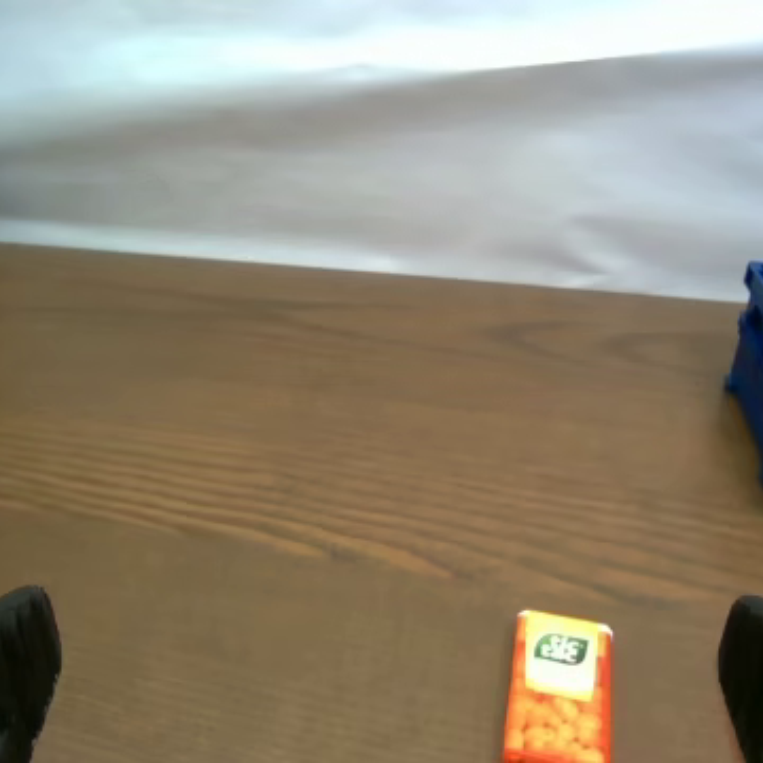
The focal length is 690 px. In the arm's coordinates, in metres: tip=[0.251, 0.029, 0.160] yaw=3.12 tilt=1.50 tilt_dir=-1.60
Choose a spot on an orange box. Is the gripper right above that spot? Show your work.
Orange box: at (562, 685)
Spot straight below the gripper: below the image
Offset right in the image ≈ 0.066 m
Offset up in the image ≈ 0.103 m
Image right, in the arm's axes = (cos(yaw), sin(yaw)) = (cos(3.12), sin(3.12)) = (-1.000, 0.022)
Image up, in the arm's axes = (-sin(yaw), cos(yaw)) = (-0.022, -1.000)
Move = offset right * image right + offset up * image up = 0.066 * (-1.000, 0.022) + 0.103 * (-0.022, -1.000) = (-0.068, -0.102) m
Target = tip + move = (0.251, 0.029) + (-0.068, -0.102) = (0.183, -0.073) m
Distance to move = sqrt((-0.068)^2 + (-0.102)^2) = 0.123 m
Lined up (within 0.02 m)? 0.123 >= 0.02, so no
